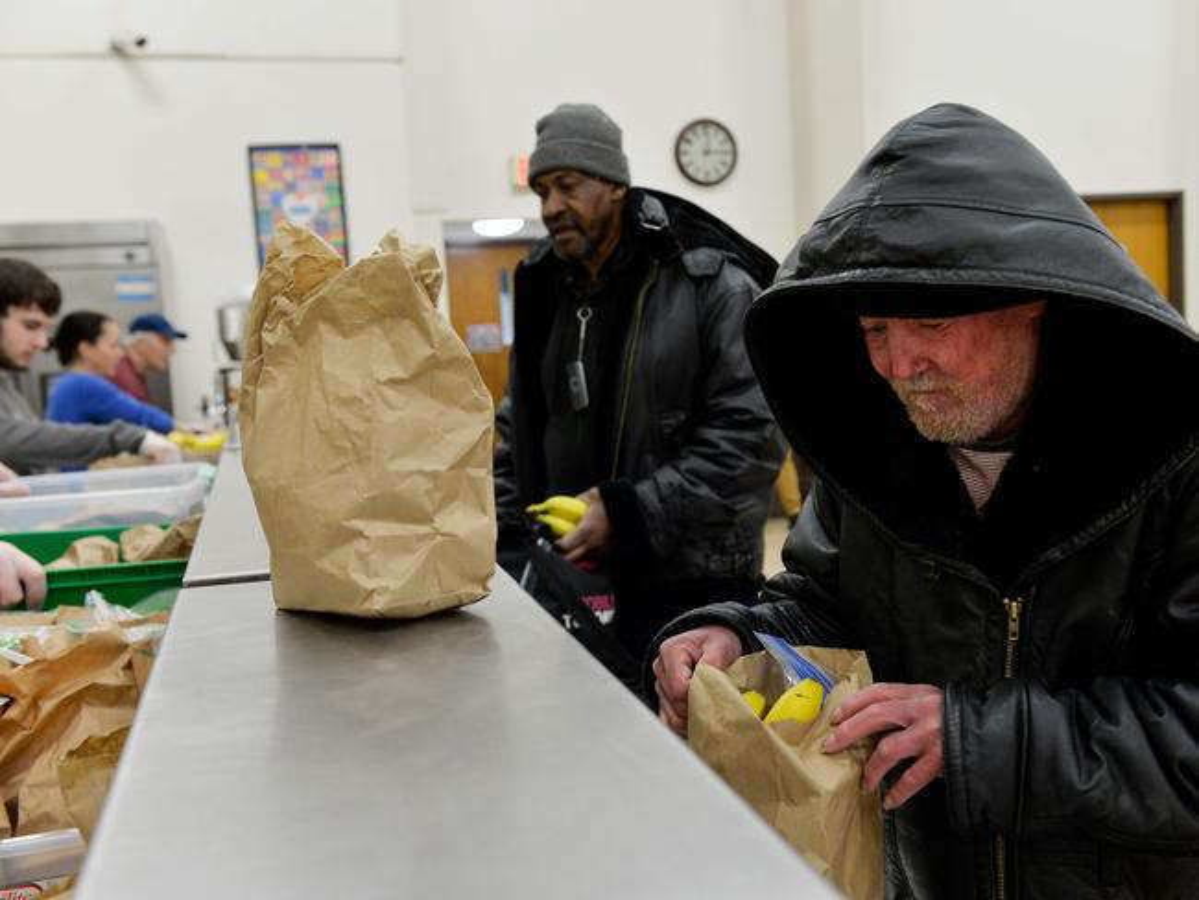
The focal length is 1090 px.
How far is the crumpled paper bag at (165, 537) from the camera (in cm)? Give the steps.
Edge pixels: (118, 546), (198, 533)
Actual size ≈ 13.1 cm
Size in the image = √((198 − 118)² + (546 − 533)²) = 81 px
Distance from the camera = focal length × actual size / size in the image = 1090 × 13.1 / 81 = 176.3 cm
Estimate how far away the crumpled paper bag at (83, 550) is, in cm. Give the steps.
Edge pixels: (47, 564), (119, 555)
Actual size ≈ 12.5 cm
Size in the image = √((119 − 47)² + (564 − 555)²) = 73 px
Distance from the camera = focal length × actual size / size in the image = 1090 × 12.5 / 73 = 186.6 cm
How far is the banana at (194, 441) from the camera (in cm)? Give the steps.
Edge pixels: (168, 438), (227, 436)
Actual size ≈ 22.4 cm
Size in the image = √((227 − 168)² + (438 − 436)²) = 59 px
Distance from the camera = focal length × actual size / size in the image = 1090 × 22.4 / 59 = 413.8 cm
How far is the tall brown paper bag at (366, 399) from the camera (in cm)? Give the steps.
Edge pixels: (388, 234), (386, 619)
Actual size ≈ 32.0 cm
Size in the image = √((388 − 386)² + (619 − 234)²) = 385 px
Distance from the camera = focal length × actual size / size in the image = 1090 × 32.0 / 385 = 90.6 cm
